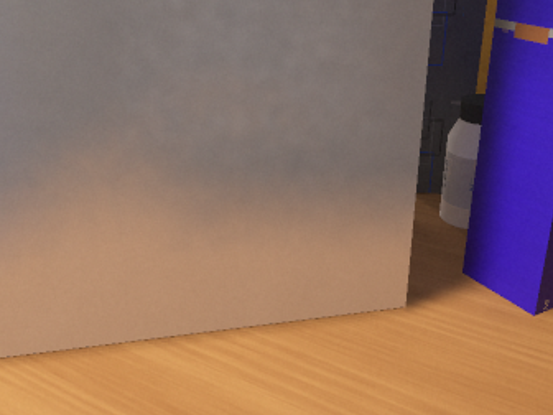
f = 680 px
1. the spot at (534,28) or the spot at (476,233) nearer to camera
The spot at (534,28)
2. Distance of the spot at (78,140) from the lens in millimeters?
307 mm
3. Figure out the depth difference between the spot at (548,231) and the closer spot at (60,170)
Give it in millimeters.
50 mm
4. Tell me the distance between the camera and the spot at (81,37). Give it in millimeters.
288 mm
5. If you stretched a string from the spot at (534,28) straight to the spot at (81,37), how long would it be in millimeters?
219 mm
6. What's the range from the camera to the spot at (272,122) in millimeters?
323 mm
7. Not the pixel distance, the real one: how far is the spot at (476,233) from the spot at (60,170) in millimeters?
241 mm
